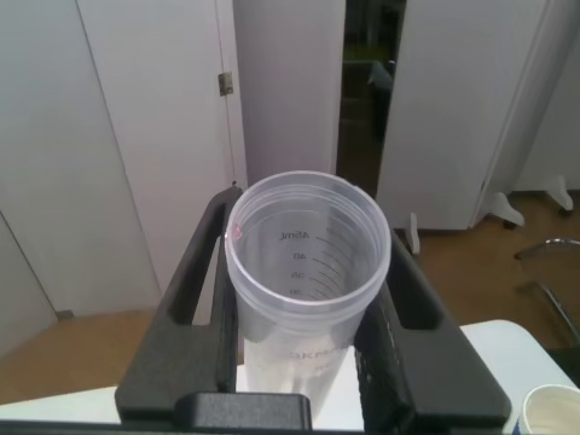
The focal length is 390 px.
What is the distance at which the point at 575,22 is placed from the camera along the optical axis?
1.447m

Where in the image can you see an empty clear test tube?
(305, 272)

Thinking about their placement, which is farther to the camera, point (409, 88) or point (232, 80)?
point (409, 88)

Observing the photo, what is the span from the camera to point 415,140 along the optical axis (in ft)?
4.759

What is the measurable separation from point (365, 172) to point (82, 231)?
144.4 centimetres

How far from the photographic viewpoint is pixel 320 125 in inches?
39.74

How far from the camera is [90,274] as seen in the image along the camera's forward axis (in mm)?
1288

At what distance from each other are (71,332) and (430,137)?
145.3 cm

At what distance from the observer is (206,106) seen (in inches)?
31.73

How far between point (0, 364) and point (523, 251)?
1.945m

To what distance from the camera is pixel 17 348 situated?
4.191 feet

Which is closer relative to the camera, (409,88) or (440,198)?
(409,88)

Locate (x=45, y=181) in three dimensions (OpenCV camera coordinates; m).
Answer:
(-0.704, -0.103, 1.071)

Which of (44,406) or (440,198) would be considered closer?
(44,406)

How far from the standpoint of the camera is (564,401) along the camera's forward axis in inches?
13.33

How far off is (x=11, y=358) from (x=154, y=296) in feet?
1.664

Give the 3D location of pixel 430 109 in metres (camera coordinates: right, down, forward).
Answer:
(0.476, -0.368, 1.379)

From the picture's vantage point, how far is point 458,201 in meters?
1.608
